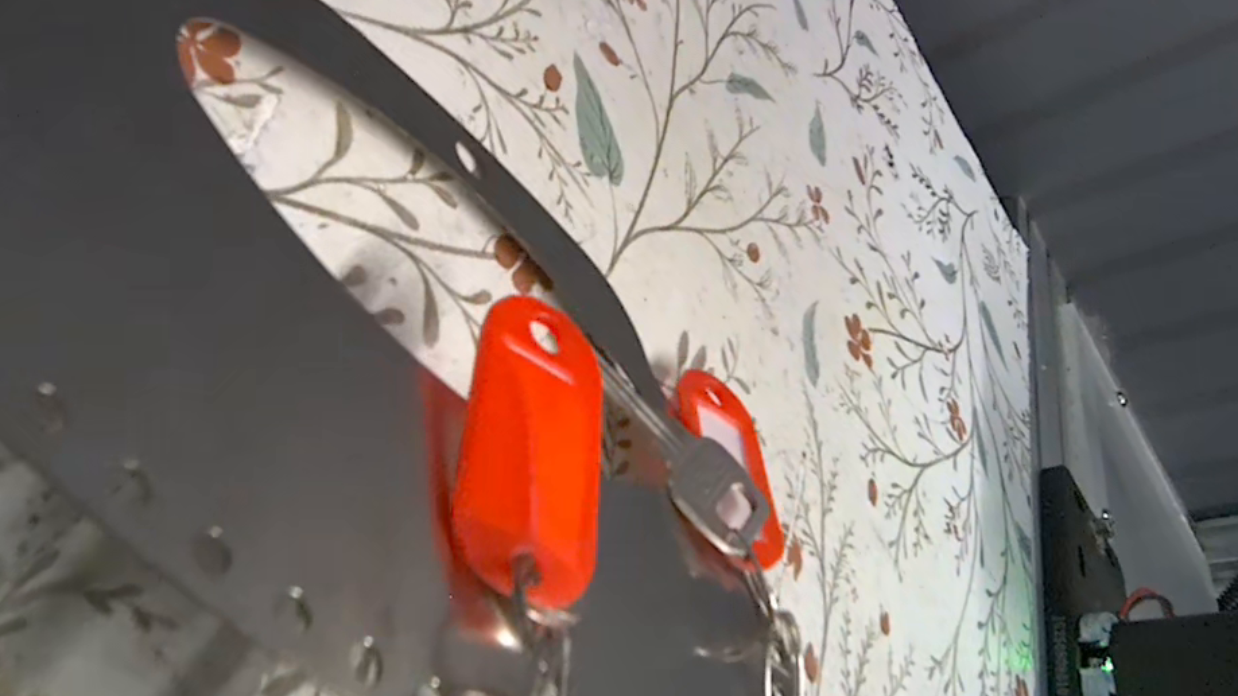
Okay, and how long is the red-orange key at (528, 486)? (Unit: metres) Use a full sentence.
The physical length of the red-orange key at (528, 486) comes to roughly 0.038 metres.
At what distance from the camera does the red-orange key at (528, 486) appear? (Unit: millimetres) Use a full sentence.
In this image, the depth of the red-orange key at (528, 486) is roughly 118 millimetres.
